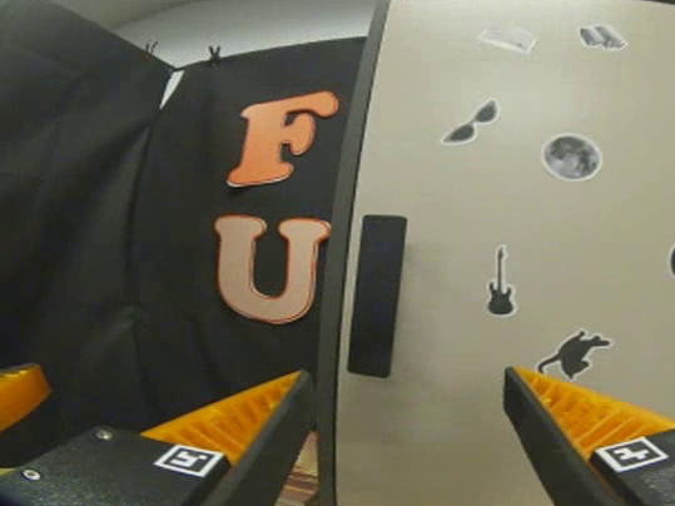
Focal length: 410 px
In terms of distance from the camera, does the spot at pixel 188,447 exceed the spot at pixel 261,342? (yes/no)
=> no
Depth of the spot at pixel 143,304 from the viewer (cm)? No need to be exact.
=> 102 cm
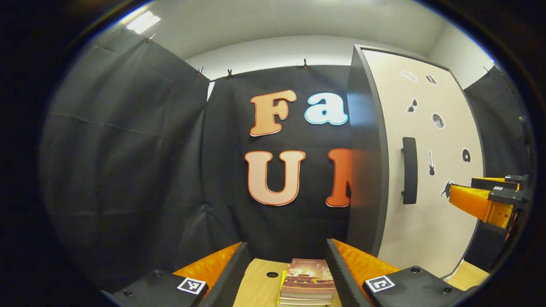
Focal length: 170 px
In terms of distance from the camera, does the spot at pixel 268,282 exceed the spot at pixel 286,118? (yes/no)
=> no
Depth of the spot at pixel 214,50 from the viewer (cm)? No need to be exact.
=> 122 cm
